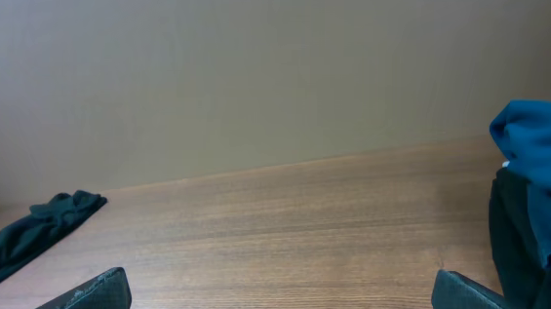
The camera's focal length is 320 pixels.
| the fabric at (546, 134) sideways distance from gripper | right: 23.4 cm |
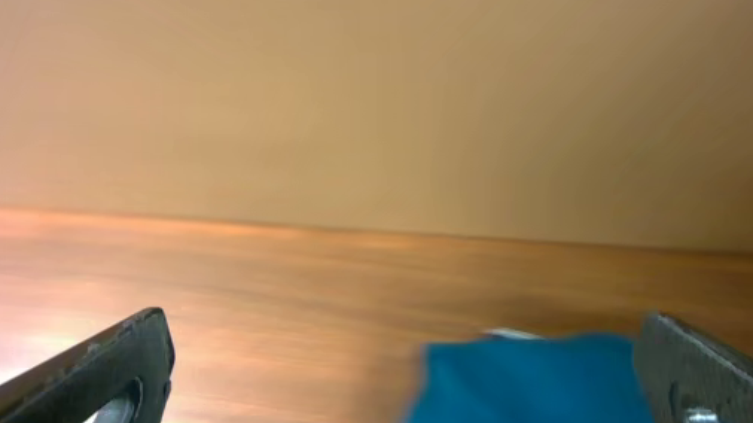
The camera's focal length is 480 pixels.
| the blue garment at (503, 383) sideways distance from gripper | right: 6.2 cm |
